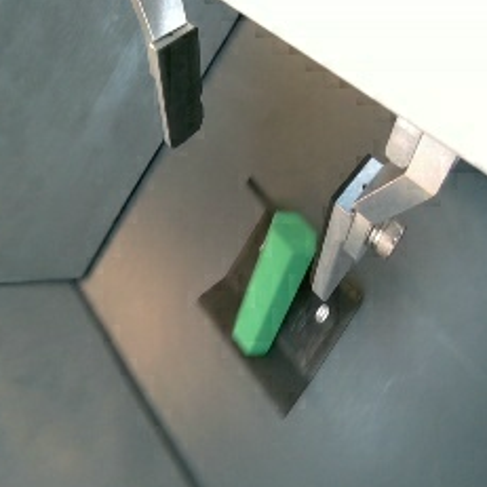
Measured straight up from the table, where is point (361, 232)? 23.0 centimeters
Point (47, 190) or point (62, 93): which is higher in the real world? point (62, 93)
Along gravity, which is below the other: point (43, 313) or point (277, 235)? point (43, 313)
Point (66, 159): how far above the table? 5.9 centimeters
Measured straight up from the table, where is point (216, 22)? 1.8 centimeters
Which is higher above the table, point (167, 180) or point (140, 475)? point (140, 475)
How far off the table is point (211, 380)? 0.0 centimeters
